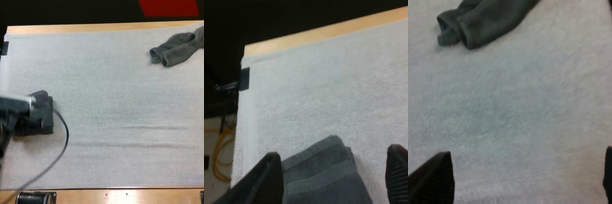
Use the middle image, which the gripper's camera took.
What's the camera depth reading for point (222, 157)? No need to be exact. Spell it out. One hundred ninety-eight centimetres
how far away is point (269, 63) from the camera in this shot
No need to be exact. Spell it out. Seventy-five centimetres
depth from camera for point (227, 181)
No need to be exact. Spell it out. One hundred eighty-three centimetres
Tell me how far into the scene the table at pixel (338, 29) sits, measured from the camera. No need to be exact. Spell it out. Seventy-seven centimetres
